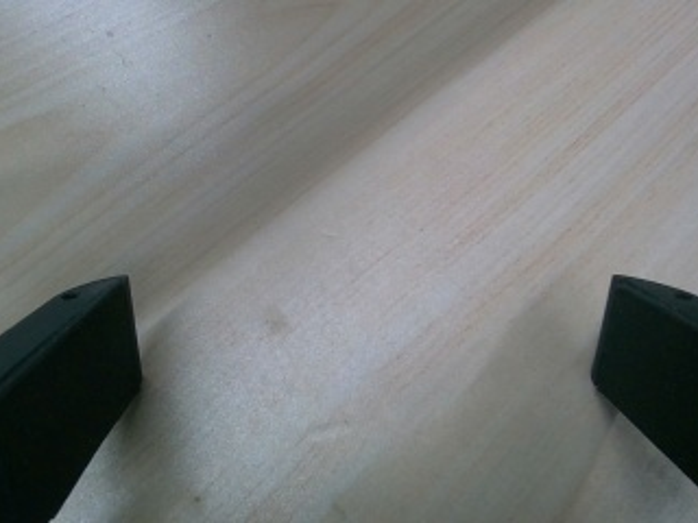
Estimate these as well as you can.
more distant: the spot at pixel (476,378) or the spot at pixel (454,79): the spot at pixel (454,79)
Euclidean distance the spot at pixel (86,269) to the spot at pixel (9,227): 3.2 cm
the spot at pixel (86,269)/the spot at pixel (291,114) farther from lens: the spot at pixel (291,114)
estimated 3D distance, the spot at pixel (476,378) to the spot at pixel (42,203): 14.7 cm
